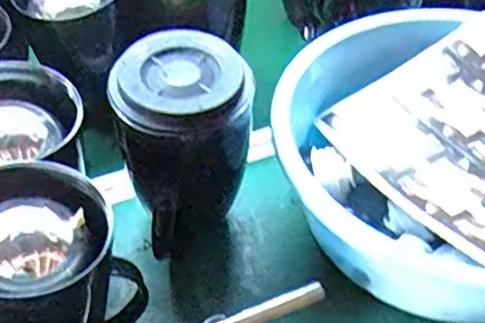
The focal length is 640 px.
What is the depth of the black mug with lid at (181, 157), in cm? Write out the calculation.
Endpoints: (164, 30), (212, 223)
Actual span ≈ 18.7 cm
Span in the image = √((212 − 164)² + (223 − 30)²) = 199 px
Distance from the camera = focal length × actual span / span in the image = 640 × 18.7 / 199 = 60.1 cm
